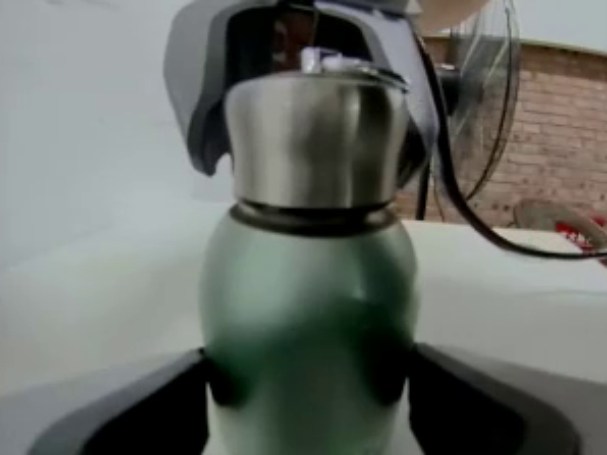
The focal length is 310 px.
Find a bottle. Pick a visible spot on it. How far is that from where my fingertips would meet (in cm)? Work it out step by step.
Where the fingertips would meet: at (317, 347), depth ~ 11.0 cm
Bottle: at (310, 268), depth ~ 8.4 cm
Forward = object depth - fingertip depth = 8.4 - 11.0 = -2.6 cm
Right of the fingertips ~ -0.4 cm
Down from the fingertips ~ -3.6 cm
Total distance = sqrt(forward**2 + right**2 + down**2) = sqrt((-2.6)**2 + (-0.4)**2 + (-3.6)**2) = 4.5 cm
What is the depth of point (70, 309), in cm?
20.3
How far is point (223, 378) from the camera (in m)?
0.10
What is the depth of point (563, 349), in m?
0.17
